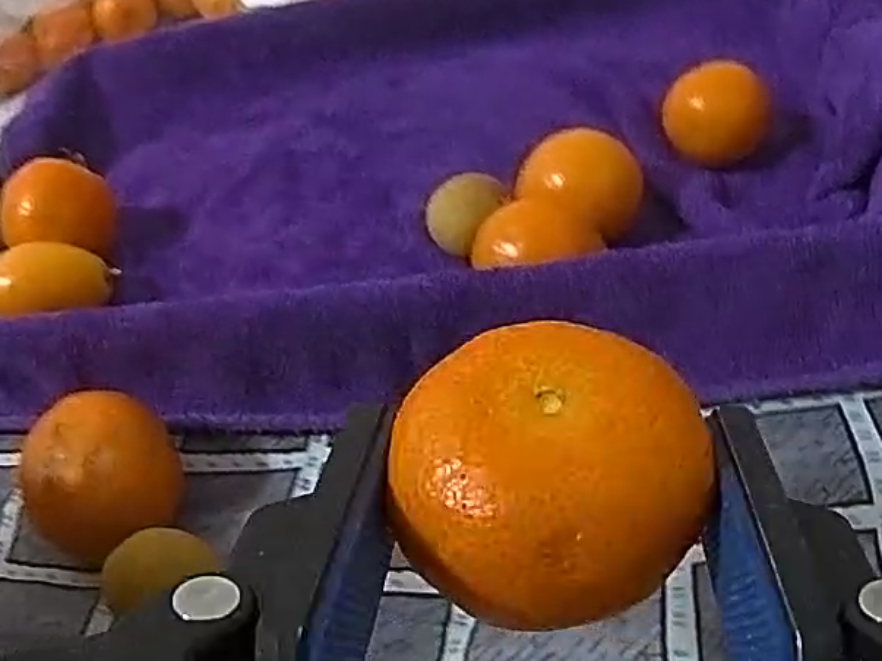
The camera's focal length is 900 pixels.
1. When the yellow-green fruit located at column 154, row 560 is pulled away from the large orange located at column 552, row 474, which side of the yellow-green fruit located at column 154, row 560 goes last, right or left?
Right
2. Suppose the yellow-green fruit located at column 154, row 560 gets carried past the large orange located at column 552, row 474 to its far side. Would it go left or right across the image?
Right
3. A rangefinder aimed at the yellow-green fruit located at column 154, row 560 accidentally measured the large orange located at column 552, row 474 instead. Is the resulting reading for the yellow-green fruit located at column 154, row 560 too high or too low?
Too low
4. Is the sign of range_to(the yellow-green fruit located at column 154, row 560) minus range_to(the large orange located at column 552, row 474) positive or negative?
Positive
